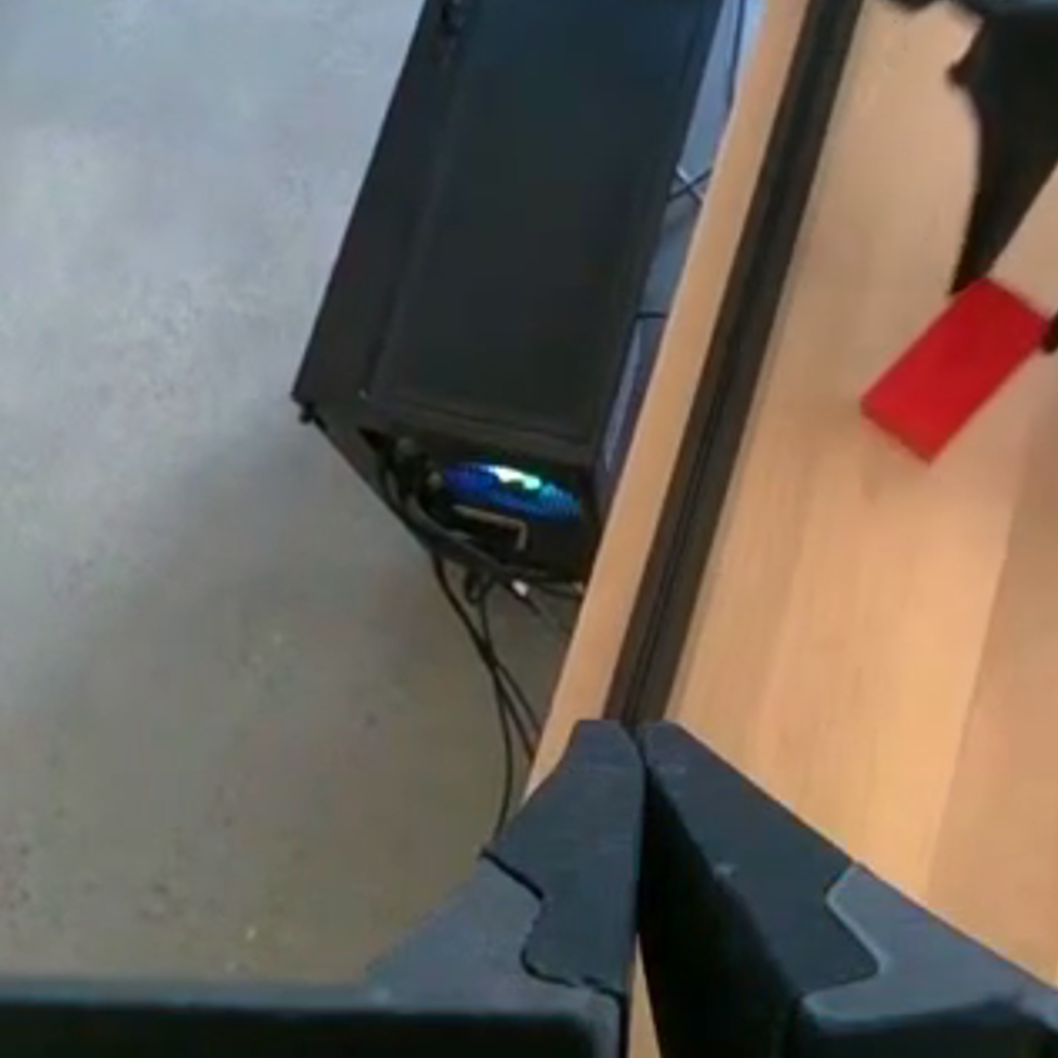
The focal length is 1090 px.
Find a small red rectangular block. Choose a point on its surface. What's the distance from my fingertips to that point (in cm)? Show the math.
Where the fingertips would meet: at (636, 776), depth ≈ 11.0 cm
Small red rectangular block: at (975, 343), depth ≈ 36.7 cm
Forward = object depth - fingertip depth = 36.7 - 11.0 = 25.7 cm
Right of the fingertips ≈ 13.9 cm
Down from the fingertips ≈ -10.2 cm
Total distance = sqrt(forward^2 + right^2 + down^2) = sqrt(25.7^2 + 13.9^2 + (-10.2)^2) = 30.9 cm
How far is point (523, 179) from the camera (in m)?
0.805
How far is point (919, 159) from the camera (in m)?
0.412
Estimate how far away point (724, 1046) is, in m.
0.072
